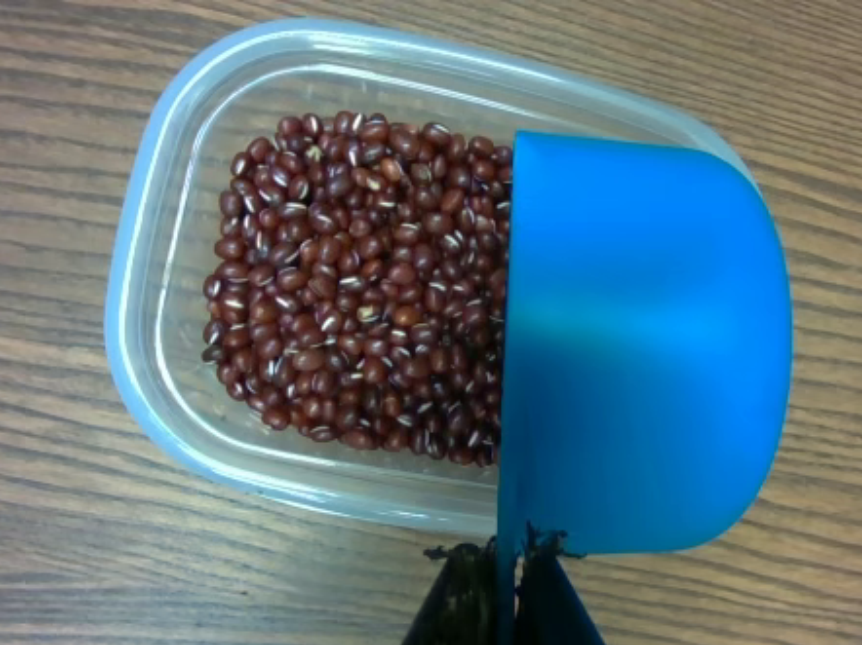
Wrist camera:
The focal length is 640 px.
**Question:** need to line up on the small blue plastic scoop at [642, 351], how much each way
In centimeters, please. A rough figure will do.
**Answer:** right by 2cm, up by 2cm

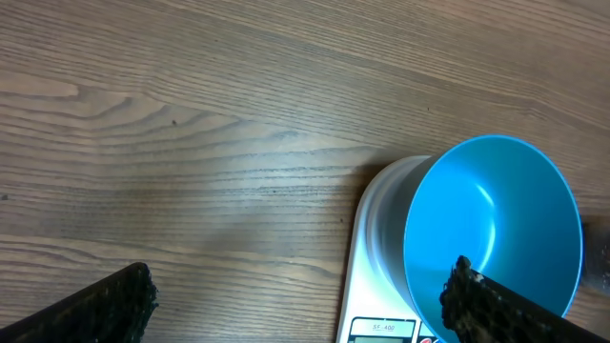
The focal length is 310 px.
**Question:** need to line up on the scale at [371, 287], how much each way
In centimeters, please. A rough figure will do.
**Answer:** right by 6cm, down by 15cm

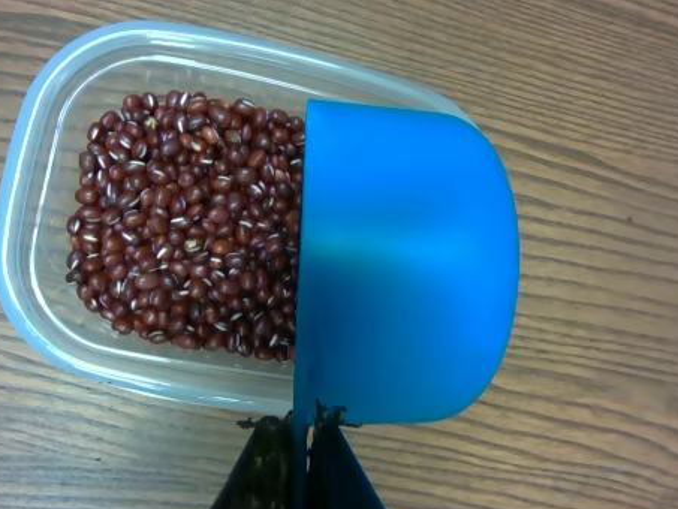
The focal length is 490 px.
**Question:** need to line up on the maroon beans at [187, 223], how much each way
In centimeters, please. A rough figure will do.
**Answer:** left by 4cm, up by 1cm

